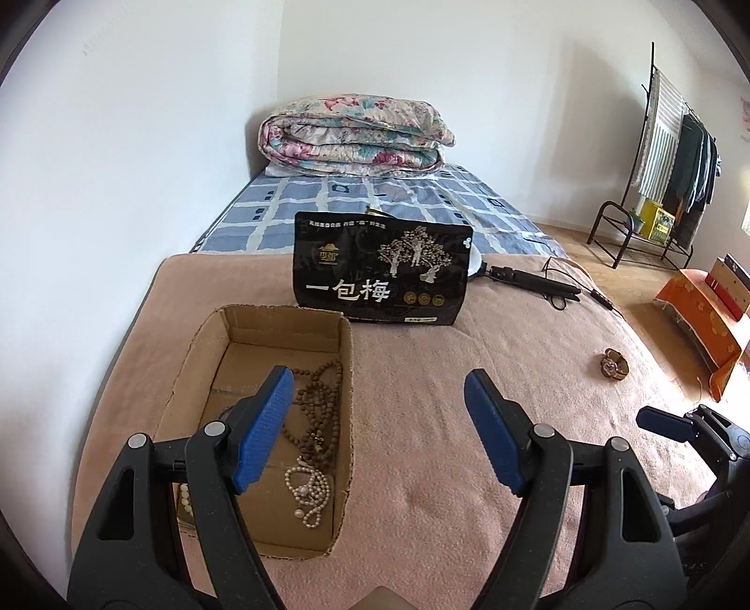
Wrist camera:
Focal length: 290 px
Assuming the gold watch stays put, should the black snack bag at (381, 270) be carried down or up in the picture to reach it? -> down
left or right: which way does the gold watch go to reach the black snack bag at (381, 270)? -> left
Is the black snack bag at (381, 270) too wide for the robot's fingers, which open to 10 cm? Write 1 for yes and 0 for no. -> 1
